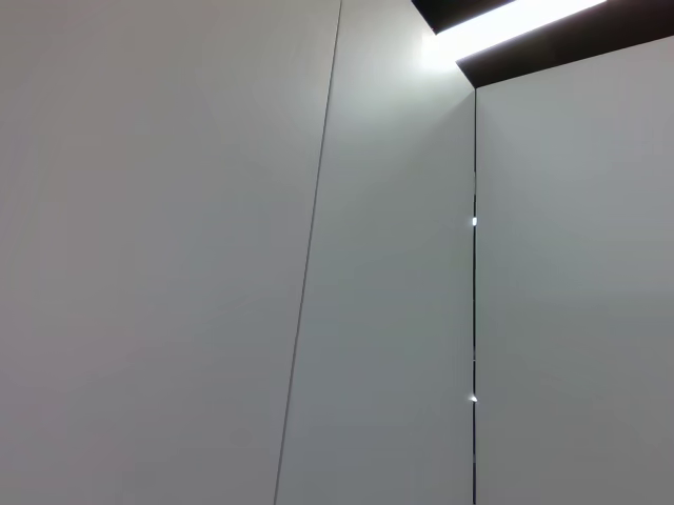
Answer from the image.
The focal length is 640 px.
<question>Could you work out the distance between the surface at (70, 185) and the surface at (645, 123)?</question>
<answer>84.4 cm</answer>
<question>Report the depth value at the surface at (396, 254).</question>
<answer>83.8 cm</answer>
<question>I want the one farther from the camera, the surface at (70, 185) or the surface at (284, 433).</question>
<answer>the surface at (284, 433)</answer>
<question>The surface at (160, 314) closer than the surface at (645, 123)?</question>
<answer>yes</answer>
